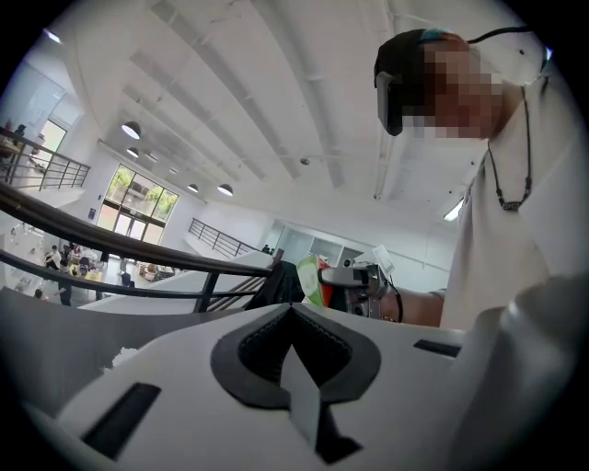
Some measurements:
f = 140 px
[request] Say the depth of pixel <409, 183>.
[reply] 230 cm
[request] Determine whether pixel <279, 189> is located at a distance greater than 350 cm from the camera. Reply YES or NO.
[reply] YES
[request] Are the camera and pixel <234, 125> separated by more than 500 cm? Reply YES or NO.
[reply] NO
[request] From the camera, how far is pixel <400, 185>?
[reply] 248 cm
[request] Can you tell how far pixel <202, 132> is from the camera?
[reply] 301 cm
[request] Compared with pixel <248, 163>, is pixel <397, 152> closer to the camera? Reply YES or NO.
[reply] YES
